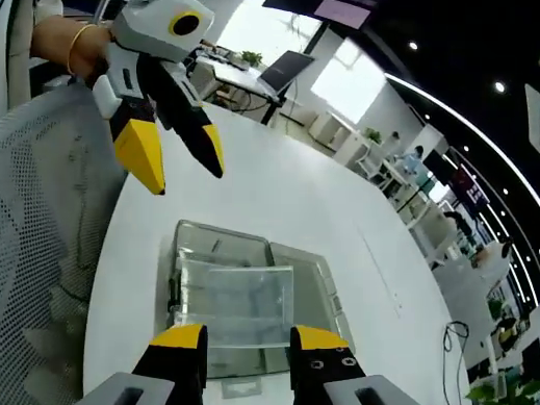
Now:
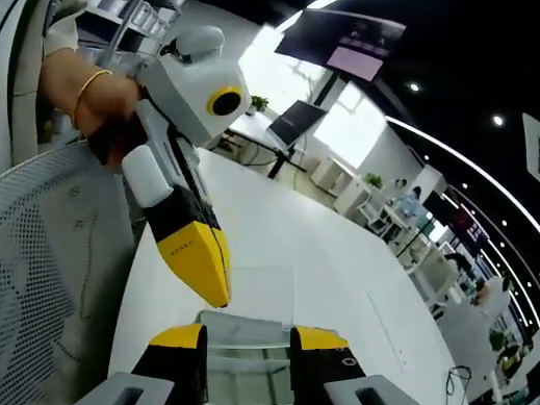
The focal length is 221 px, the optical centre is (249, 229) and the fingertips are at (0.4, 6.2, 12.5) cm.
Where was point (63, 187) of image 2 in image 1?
[56, 126]
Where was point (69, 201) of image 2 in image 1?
[60, 138]
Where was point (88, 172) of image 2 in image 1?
[77, 110]
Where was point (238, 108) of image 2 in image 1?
[197, 29]
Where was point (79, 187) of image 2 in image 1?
[70, 126]
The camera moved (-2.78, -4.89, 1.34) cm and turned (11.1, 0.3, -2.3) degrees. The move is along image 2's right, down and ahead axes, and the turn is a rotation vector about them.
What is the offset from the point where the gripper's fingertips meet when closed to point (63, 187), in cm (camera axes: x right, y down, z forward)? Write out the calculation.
In image 1: (56, 126)
Lens distortion: too large to triangulate
Estimated depth ≈ 14.5 cm
Right of the camera ≈ -16.8 cm
Down from the camera ≈ -3.8 cm
From the fingertips = (right, down, depth) − fingertips = (-16.8, -3.8, 14.5) − (0.4, 6.2, 12.5) = (-17.2, -10.0, 2.0) cm
Would the fingertips close on that exact spot? no
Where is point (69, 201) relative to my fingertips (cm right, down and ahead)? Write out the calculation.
In image 1: (60, 138)
Lens distortion: too large to triangulate
Estimated depth ≈ 15.5 cm
Right of the camera ≈ -16.9 cm
Down from the camera ≈ -2.6 cm
From the fingertips = (right, down, depth) − fingertips = (-16.9, -2.6, 15.5) − (0.4, 6.2, 12.5) = (-17.3, -8.8, 3.0) cm
Would the fingertips close on that exact spot? no
